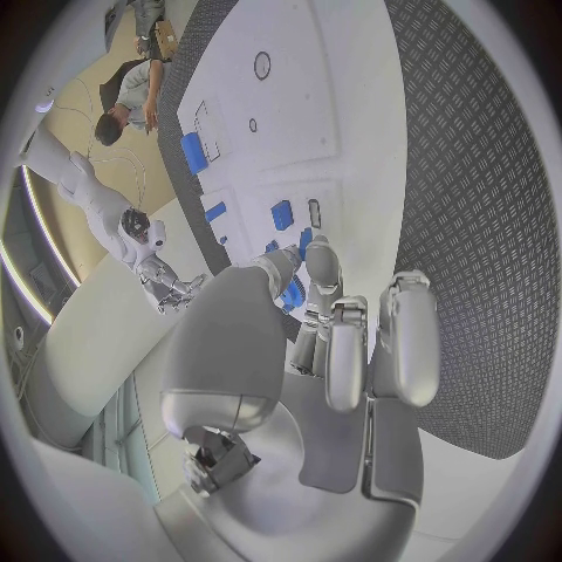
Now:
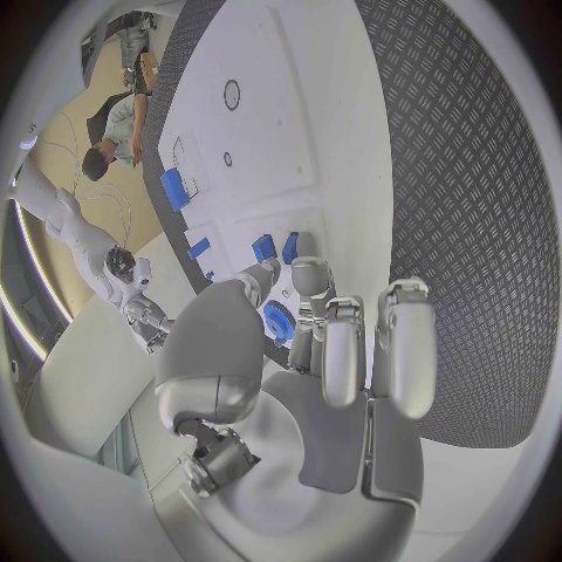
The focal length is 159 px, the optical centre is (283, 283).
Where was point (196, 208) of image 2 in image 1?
[214, 173]
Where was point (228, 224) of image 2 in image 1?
[247, 188]
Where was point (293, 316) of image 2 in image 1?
[303, 287]
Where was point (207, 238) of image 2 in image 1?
[224, 202]
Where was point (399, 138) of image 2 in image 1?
[415, 126]
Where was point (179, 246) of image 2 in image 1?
[192, 211]
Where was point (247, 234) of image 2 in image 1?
[266, 200]
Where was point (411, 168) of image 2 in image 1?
[424, 153]
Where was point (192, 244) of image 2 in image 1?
[207, 208]
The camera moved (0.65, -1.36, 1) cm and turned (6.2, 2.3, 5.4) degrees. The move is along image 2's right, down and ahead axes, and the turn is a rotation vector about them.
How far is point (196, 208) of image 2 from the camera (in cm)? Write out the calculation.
In image 1: (214, 173)
Lens distortion: too large to triangulate
Depth ≈ 24.5 cm
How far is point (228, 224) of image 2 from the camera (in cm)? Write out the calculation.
In image 1: (247, 188)
Lens distortion: too large to triangulate
Depth ≈ 20.1 cm
